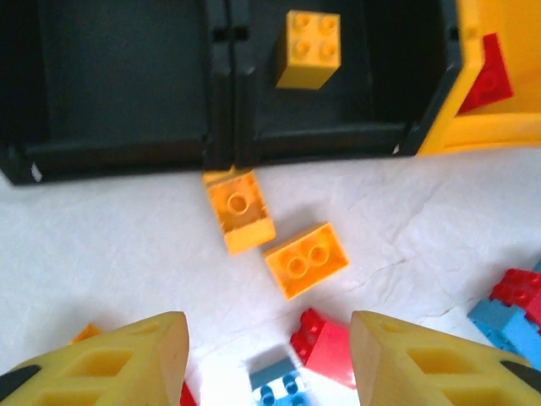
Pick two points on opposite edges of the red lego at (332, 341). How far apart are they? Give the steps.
Real span ≈ 3.2 cm
Endpoints: (317, 372), (341, 325)
Apparent span = √((341 − 317)² + (372 − 325)²) = 53 px
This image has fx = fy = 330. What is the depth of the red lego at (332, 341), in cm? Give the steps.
Depth = focal length × real span / apparent span = 330 × 3.2 / 53 = 19.9 cm
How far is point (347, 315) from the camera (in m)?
0.240
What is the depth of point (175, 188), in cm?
22.2
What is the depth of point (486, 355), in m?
0.065
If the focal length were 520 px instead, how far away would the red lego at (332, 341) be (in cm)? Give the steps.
Depth = focal length × real span / apparent span = 520 × 3.2 / 53 = 31.4 cm
